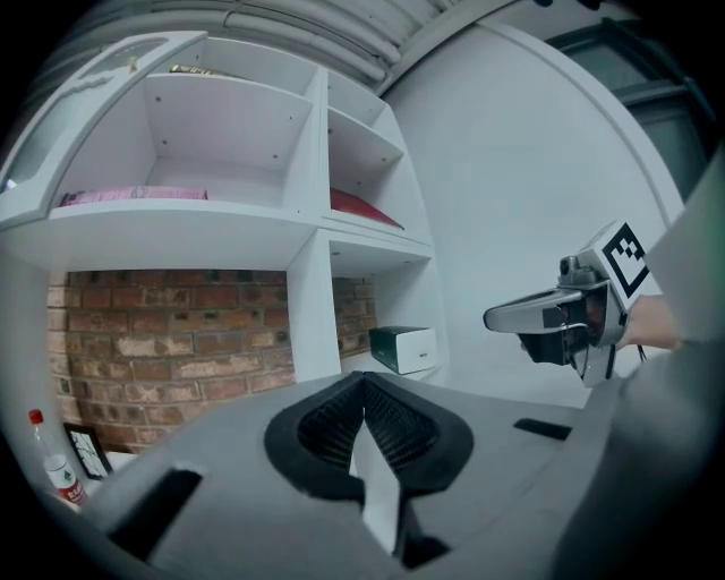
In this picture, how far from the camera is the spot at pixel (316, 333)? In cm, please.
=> It's about 23.5cm away.
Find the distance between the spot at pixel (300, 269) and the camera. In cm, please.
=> About 29.1cm from the camera.
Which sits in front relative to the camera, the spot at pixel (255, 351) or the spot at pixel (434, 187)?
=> It's the spot at pixel (255, 351).
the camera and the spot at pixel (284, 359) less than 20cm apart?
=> No
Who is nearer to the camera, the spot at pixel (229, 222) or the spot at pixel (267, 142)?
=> Going with the spot at pixel (229, 222).
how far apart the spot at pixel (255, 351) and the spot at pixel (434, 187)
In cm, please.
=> 97.8cm
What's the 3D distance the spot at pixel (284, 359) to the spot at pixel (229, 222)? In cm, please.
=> ~39.6cm
